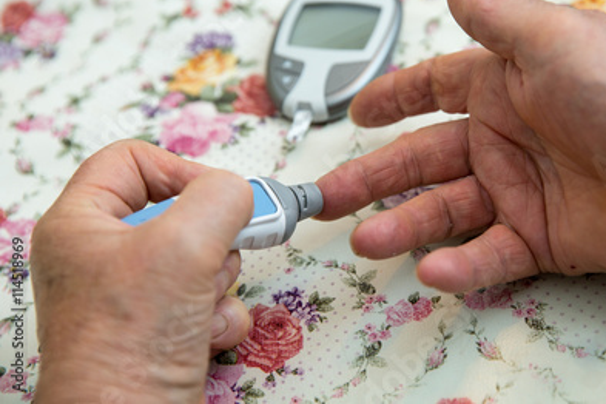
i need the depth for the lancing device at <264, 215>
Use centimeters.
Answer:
Around 43.9 cm.
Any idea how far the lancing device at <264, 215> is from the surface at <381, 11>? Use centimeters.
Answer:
It's about 19.3 cm.
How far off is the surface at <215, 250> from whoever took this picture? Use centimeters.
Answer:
The surface at <215, 250> sits about 41.4 cm away.
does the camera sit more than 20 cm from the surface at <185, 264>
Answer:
Yes
